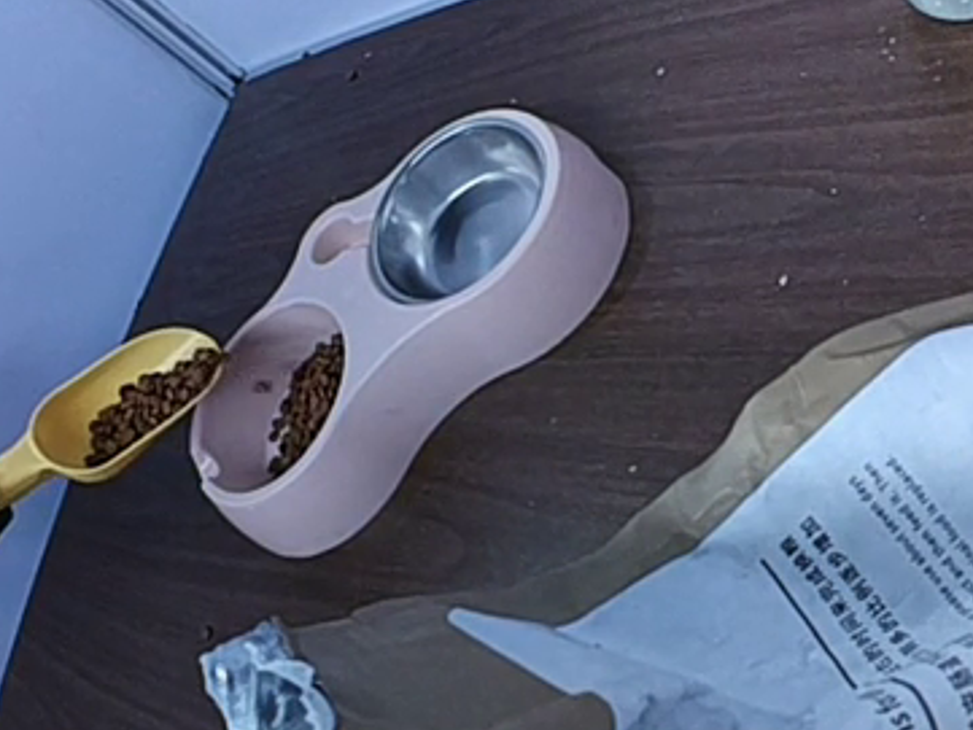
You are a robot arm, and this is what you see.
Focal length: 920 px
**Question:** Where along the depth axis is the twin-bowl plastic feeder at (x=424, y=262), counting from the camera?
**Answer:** Around 53.1 cm

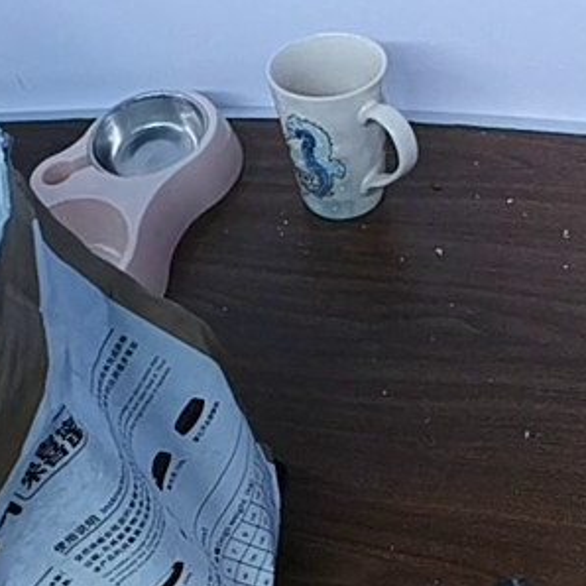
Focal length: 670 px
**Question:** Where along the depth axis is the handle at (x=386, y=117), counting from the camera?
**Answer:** Around 45.8 cm

